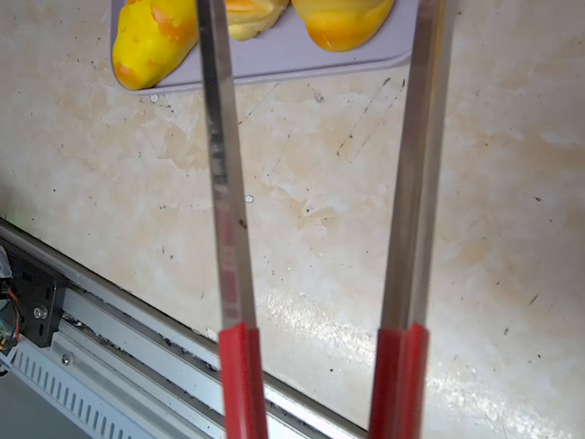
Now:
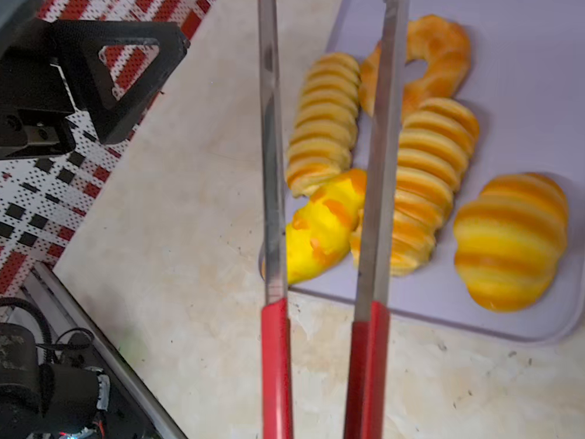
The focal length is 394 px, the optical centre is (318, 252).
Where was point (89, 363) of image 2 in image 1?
out of view
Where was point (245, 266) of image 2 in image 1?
[104, 81]
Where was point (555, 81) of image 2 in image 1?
out of view
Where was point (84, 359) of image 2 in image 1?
out of view
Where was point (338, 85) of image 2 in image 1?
out of view
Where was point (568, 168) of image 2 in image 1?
out of view
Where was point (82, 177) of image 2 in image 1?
out of view
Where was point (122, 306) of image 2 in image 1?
out of view
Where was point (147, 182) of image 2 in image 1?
out of view
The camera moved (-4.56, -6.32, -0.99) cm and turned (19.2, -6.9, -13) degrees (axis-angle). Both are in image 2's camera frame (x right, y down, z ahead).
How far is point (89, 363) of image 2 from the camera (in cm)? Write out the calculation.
In image 1: out of view, so can't triangulate
Depth by eye ~ 45.9 cm
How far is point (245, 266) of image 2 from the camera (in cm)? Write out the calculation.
In image 1: (104, 81)
Lens distortion: small, but non-square pixels can throw off triangulation
Depth by eye ~ 40.5 cm
